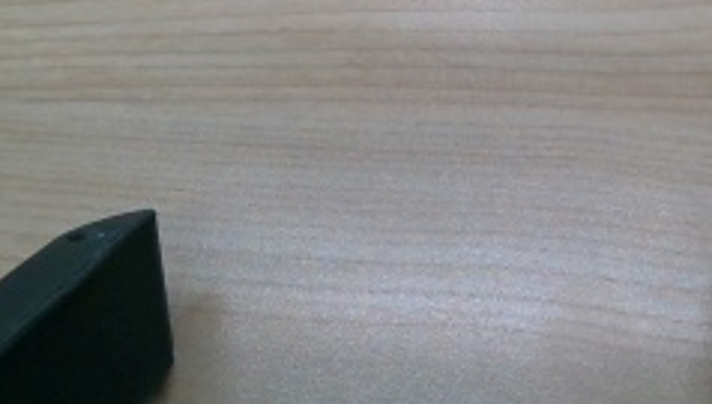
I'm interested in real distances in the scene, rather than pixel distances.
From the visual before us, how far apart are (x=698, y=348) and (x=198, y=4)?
0.358 ft

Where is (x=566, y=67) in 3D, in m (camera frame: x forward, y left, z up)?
(0.117, -0.039, 0.025)

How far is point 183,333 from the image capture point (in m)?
0.10

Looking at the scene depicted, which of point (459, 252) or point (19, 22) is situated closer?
point (459, 252)

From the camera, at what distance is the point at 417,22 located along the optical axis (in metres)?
0.12

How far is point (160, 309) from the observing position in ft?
0.28

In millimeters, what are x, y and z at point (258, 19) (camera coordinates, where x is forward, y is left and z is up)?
(129, 19, 36)

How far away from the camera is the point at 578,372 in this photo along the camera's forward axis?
0.09 metres

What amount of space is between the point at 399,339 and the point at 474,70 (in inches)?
2.04

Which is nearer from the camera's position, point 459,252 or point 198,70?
point 459,252

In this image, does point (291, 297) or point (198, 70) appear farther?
point (198, 70)

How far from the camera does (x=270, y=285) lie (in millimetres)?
104

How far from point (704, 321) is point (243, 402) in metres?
0.07

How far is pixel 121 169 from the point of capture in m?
0.12

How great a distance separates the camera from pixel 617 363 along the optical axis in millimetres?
93

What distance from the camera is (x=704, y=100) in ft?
0.37

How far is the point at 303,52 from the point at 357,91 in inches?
0.55

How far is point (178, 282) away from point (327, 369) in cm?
2.8

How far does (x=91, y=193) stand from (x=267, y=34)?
43 millimetres

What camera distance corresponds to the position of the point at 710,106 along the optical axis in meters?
0.11

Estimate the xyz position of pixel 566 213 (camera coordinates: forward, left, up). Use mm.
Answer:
(104, -35, -2)
